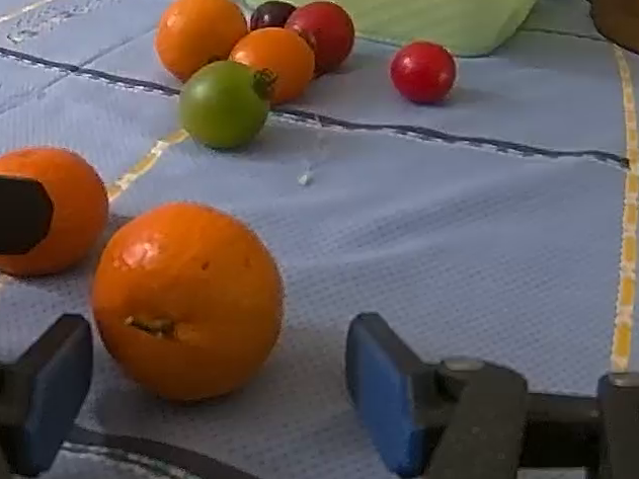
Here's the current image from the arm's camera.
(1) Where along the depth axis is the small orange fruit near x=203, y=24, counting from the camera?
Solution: roughly 12 inches
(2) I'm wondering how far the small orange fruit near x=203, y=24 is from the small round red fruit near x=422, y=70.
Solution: roughly 3 inches
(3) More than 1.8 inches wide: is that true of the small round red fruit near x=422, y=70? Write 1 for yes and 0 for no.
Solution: 0
